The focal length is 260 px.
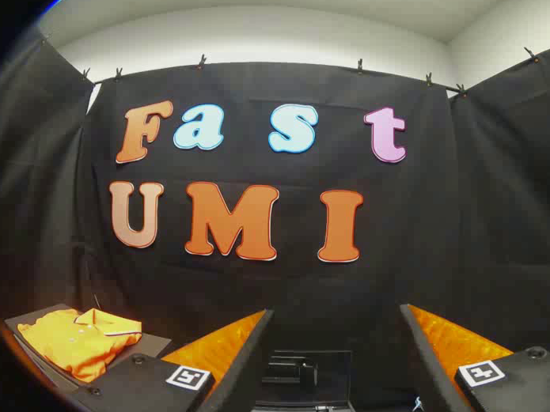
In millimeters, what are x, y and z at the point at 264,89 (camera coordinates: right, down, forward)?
(-79, -634, 1137)

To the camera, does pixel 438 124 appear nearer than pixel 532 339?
No

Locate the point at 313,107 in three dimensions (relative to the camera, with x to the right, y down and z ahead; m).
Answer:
(0.154, -0.512, 1.086)

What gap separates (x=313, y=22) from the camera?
1.621 meters

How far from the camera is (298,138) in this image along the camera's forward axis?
1.055 m

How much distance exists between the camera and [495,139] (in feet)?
2.633

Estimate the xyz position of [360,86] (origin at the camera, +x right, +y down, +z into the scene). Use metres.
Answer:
(0.384, -0.680, 1.100)

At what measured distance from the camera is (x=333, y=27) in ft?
5.333

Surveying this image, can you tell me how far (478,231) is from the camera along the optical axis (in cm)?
82.5

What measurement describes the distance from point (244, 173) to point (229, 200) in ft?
0.452

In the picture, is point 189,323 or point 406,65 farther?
point 406,65

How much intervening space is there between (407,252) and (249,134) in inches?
34.35

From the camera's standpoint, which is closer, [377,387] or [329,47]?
[377,387]

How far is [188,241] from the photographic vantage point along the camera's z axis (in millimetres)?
1048

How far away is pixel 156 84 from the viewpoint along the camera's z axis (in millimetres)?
1225

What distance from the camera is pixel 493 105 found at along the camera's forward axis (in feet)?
2.635

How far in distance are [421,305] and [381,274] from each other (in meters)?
0.255

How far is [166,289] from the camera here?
106.0 cm

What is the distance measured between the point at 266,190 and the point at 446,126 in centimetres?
94.8

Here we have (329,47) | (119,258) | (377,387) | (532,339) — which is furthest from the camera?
(329,47)

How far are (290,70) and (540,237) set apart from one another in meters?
1.404

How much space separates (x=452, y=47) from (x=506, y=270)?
236.3cm

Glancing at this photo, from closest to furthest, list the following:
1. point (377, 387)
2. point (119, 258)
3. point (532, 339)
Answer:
point (532, 339) → point (377, 387) → point (119, 258)
